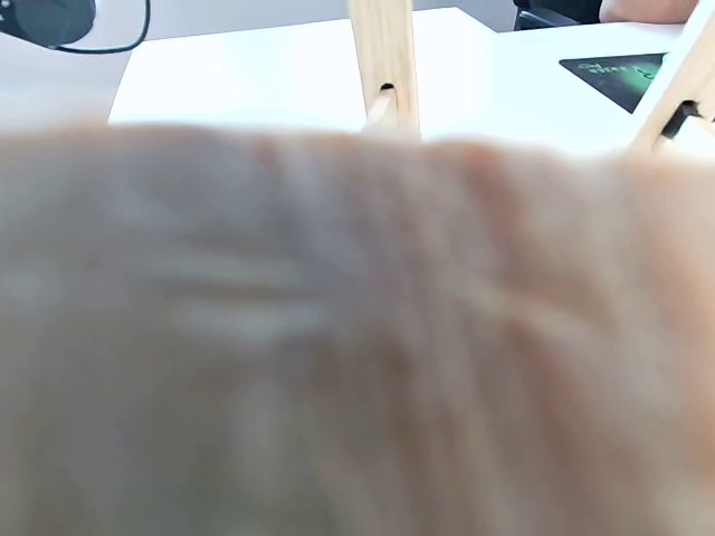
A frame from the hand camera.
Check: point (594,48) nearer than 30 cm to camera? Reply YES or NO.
NO

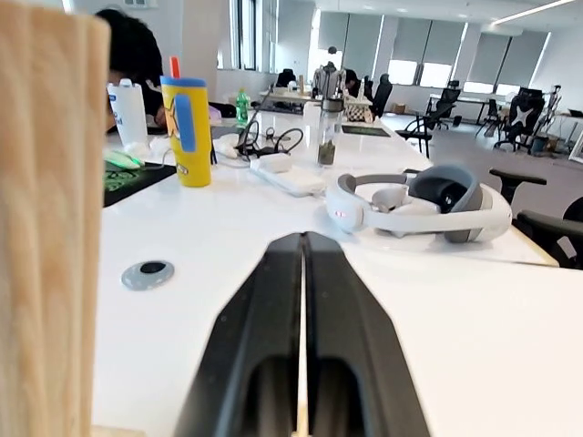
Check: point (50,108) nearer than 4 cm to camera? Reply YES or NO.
NO

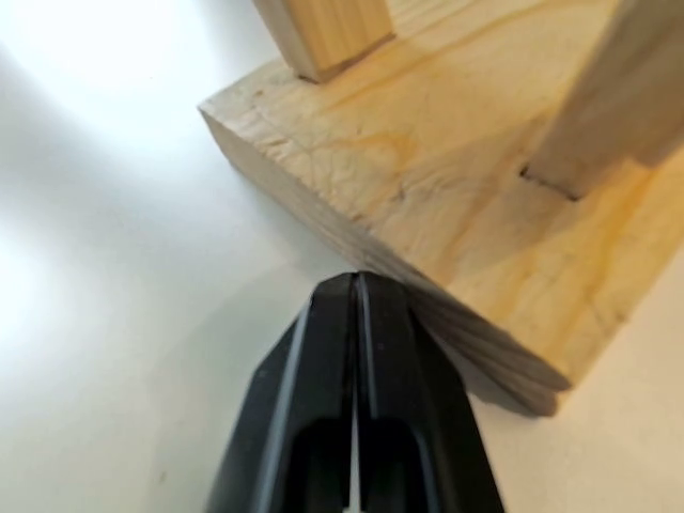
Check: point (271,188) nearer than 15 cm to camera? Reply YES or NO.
YES

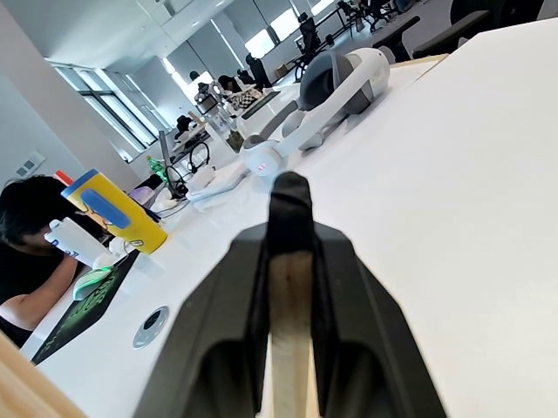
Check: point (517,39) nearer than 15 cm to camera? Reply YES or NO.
NO

